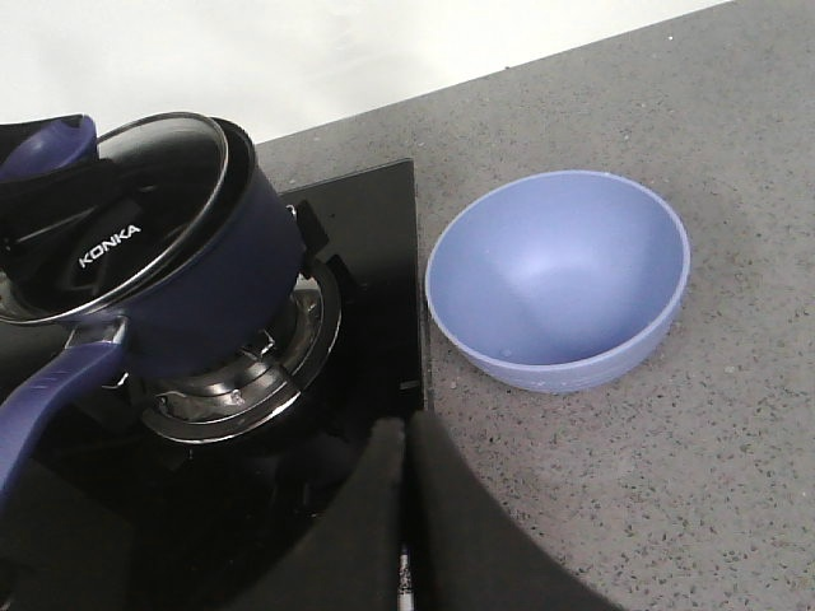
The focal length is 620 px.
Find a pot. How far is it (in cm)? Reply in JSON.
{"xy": [173, 260], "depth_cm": 34.2}
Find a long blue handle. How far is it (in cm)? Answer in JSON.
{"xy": [80, 368], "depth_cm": 32.1}
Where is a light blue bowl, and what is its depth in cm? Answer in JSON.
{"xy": [555, 279], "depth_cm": 43.0}
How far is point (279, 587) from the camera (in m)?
0.065
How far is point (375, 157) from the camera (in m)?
0.600
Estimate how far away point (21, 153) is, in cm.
34.9
